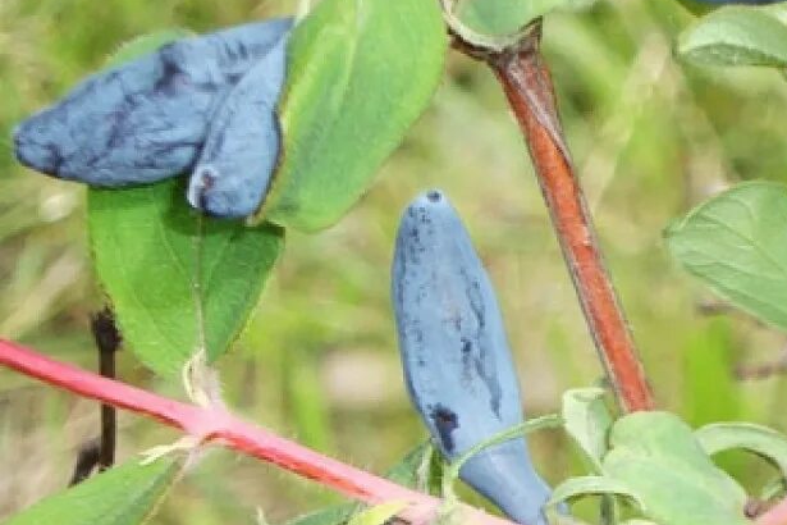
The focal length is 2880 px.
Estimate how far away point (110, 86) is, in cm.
20.0
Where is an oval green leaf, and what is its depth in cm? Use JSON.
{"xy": [353, 85], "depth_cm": 20.3}
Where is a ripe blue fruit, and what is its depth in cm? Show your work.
Location: (461, 355)
Endpoints: (412, 201), (517, 521)
Apparent size = sqrt((517 - 412)^2 + (521 - 201)^2) = 337 px
Physical size ≈ 2.4 cm
Distance = focal length * physical size / apparent size = 2880 * 2.4 / 337 = 20.5 cm
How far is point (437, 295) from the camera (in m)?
0.208
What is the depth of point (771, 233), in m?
0.220
